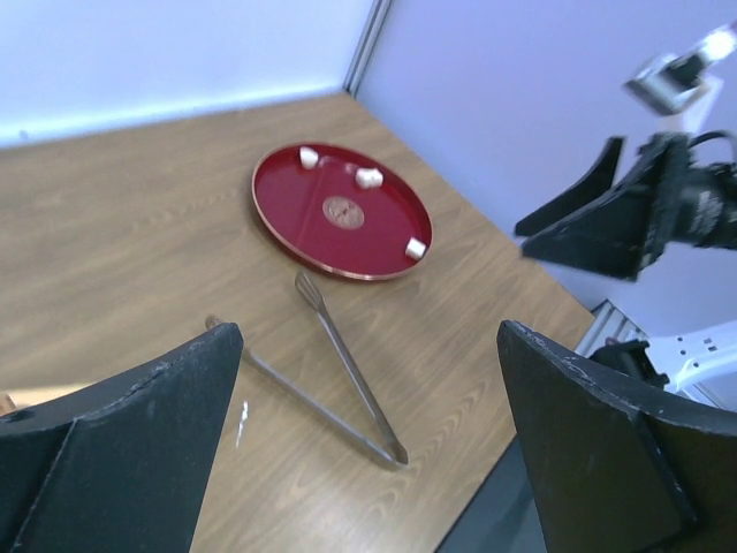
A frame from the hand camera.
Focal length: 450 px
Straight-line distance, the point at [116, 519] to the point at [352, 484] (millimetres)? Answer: ~427 millimetres
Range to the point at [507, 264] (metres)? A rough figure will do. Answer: The point at [507, 264] sits about 0.82 metres away.
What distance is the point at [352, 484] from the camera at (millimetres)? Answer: 469 millimetres.
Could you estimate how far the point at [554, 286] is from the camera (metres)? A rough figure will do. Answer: About 0.84 metres from the camera.
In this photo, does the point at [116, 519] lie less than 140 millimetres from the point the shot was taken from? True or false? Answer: true
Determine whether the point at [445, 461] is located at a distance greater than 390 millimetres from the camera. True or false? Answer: true
